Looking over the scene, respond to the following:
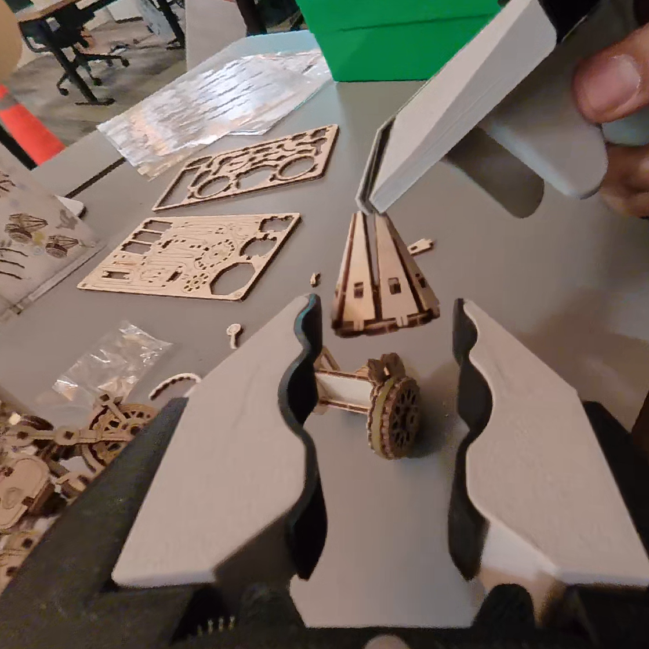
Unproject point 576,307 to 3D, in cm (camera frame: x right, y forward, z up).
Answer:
(12.3, 20.9, 0.8)

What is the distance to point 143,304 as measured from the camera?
0.354 metres

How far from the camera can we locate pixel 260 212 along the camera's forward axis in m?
0.388

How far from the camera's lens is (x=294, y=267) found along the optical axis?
1.047ft

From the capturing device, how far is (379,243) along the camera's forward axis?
135 millimetres

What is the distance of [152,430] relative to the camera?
0.091 metres

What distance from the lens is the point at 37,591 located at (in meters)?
0.066

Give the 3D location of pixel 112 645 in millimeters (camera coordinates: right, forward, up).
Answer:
(-24, 58, -38)

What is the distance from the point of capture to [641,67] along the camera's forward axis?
0.124 m

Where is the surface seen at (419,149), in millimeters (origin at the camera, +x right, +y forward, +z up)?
(27, 124, 46)

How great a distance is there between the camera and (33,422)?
224mm

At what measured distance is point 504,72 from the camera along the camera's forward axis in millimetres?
119
